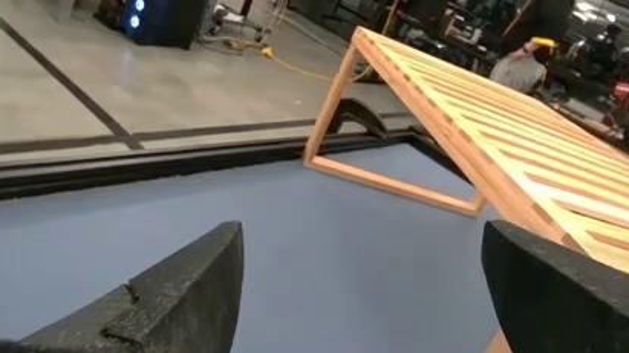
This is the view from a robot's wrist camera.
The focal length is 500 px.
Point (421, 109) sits 0.307m from the camera.
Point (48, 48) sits 1.780m from the camera.
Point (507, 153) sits 0.252m from the camera.
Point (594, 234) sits 0.192m from the camera.
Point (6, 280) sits 0.250m from the camera.
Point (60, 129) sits 1.389m from the camera.
